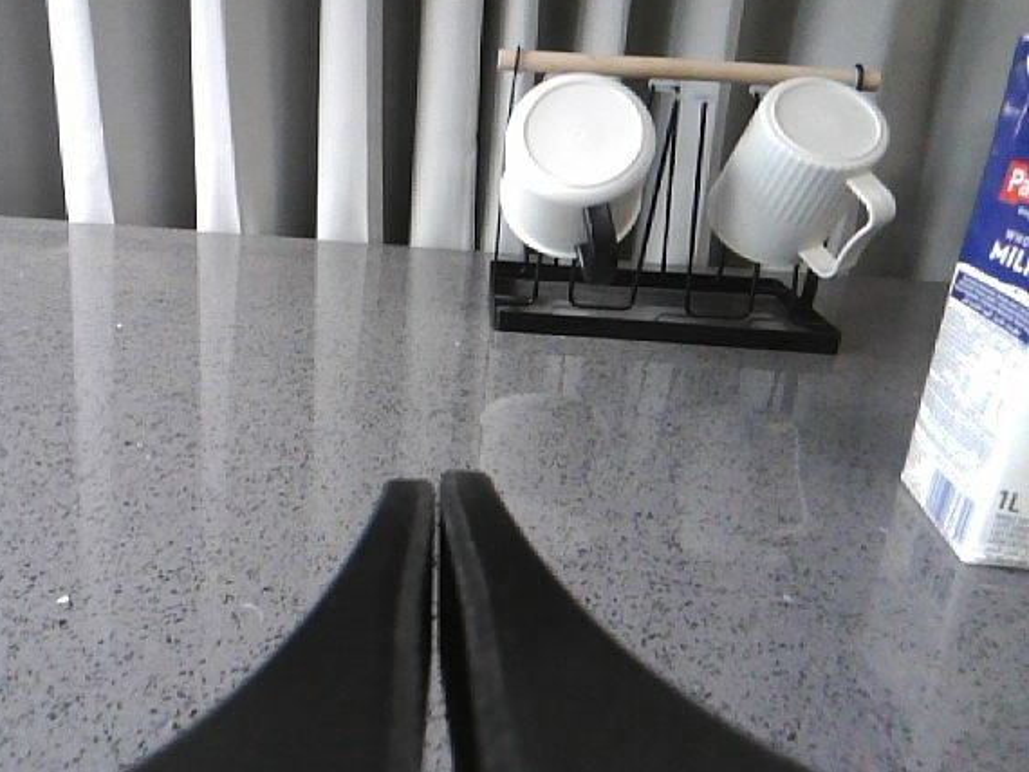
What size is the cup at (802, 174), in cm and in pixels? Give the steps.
True size ~ 9.5 cm
Endpoints: (741, 140), (887, 223)
Apparent size = sqrt((887 - 741)**2 + (223 - 140)**2) = 168 px
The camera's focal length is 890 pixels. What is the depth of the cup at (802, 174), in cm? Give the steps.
Distance from the camera = focal length * true size / apparent size = 890 * 9.5 / 168 = 50.3 cm
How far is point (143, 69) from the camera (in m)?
0.76
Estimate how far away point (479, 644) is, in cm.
7.5
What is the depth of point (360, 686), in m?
0.07
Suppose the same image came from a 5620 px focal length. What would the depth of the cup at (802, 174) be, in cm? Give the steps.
Distance from the camera = focal length * true size / apparent size = 5620 * 9.5 / 168 = 317.8 cm
